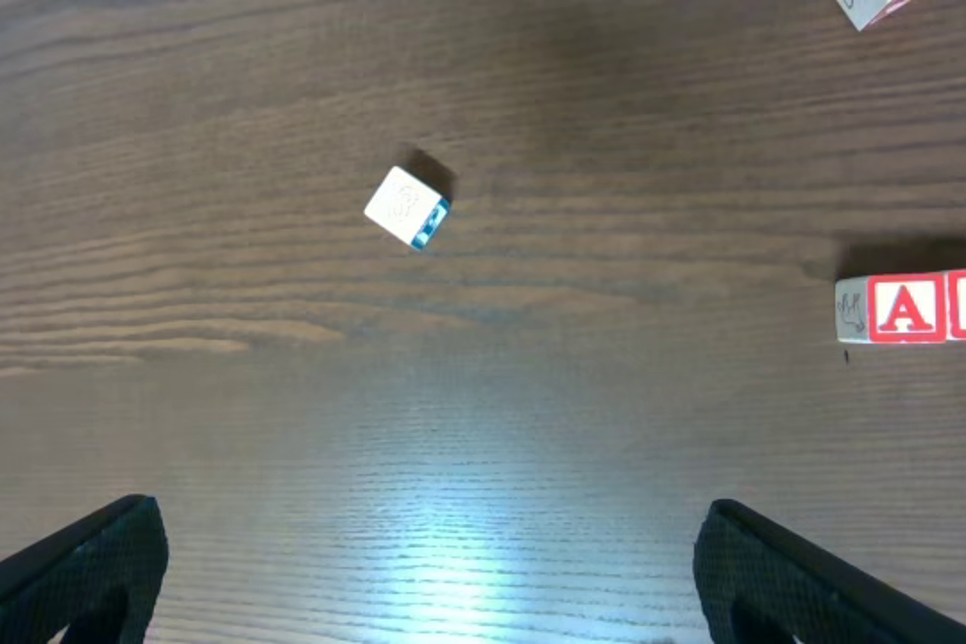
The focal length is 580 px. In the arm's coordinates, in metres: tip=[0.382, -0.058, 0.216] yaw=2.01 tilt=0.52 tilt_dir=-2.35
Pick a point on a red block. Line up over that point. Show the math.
Red block: at (907, 296)
Where the gripper would land: (502, 399)
Gap right in the picture ≈ 0.176 m
Gap up in the picture ≈ 0.052 m
Picture right, in the arm's axes = (cos(yaw), sin(yaw)) = (cos(2.01), sin(2.01)) = (-0.425, 0.905)
Picture up, in the arm's axes = (-sin(yaw), cos(yaw)) = (-0.905, -0.425)
Move = gap right * picture right + gap up * picture up = 0.176 * (-0.425, 0.905) + 0.052 * (-0.905, -0.425) = (-0.122, 0.137) m
New position = tip + move = (0.382, -0.058) + (-0.122, 0.137) = (0.260, 0.079) m
Length of the move = sqrt((-0.122)^2 + 0.137^2) = 0.183 m
Lined up before the move (within 0.02 m)? 0.183 >= 0.02, so no
